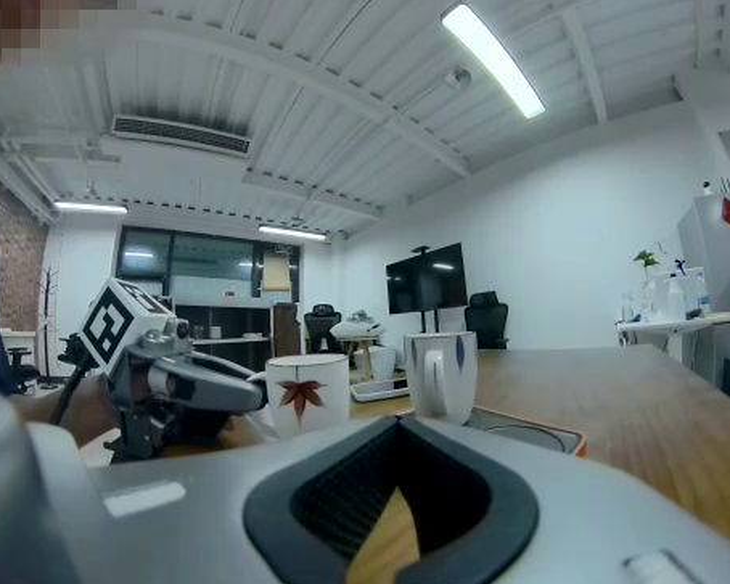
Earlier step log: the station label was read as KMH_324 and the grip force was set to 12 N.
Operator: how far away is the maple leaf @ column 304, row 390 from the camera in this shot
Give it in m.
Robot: I'd estimate 0.20m.
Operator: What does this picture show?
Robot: A close view over a grey gripper shows white mugs on a wooden table, with another gripper device at the left and an office with a large screen and chairs behind.
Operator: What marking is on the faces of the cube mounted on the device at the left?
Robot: A black-and-white square code pattern
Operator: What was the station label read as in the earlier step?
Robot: The station label was read as KMH_324.
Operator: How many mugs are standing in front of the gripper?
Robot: There are two mugs.
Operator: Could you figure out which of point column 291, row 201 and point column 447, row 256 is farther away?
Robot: That would be point column 291, row 201.
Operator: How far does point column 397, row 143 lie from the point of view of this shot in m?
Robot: It's about 2.70m away.
